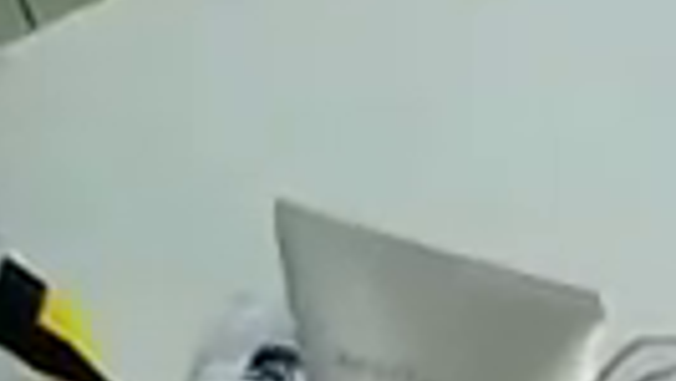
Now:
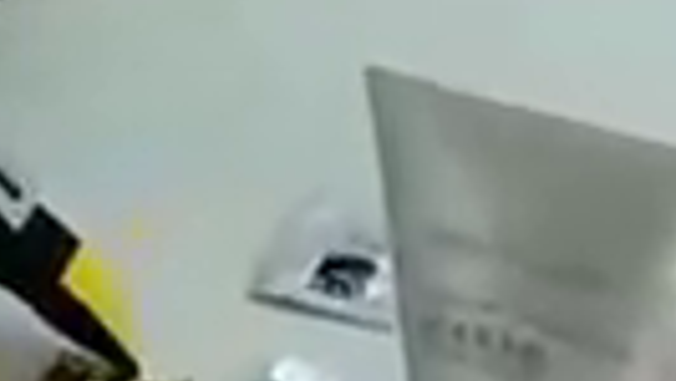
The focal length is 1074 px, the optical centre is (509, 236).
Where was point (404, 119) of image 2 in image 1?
[309, 253]
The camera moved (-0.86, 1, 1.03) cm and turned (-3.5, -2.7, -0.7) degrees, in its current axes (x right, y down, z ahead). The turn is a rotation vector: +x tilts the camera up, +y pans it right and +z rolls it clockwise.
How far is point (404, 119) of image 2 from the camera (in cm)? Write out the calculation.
Same point in image 1: (309, 253)
Lens distortion: small
With the camera's turn undone = (309, 253) rotated by (3.5, 2.7, 0.7) degrees = (361, 185)
Parallax in y = 185 − 119 = 66 px
Pixels from centre = 185 − 236 = -51 px
Depth = (focal length × move down − pixels from centre × move ahead) ÷ parallax = (1074 × 1 − (-51) × 1.03) ÷ 66 = (1074 − (-52.53)) ÷ 66 = 1126.53 ÷ 66 = 17.1 cm
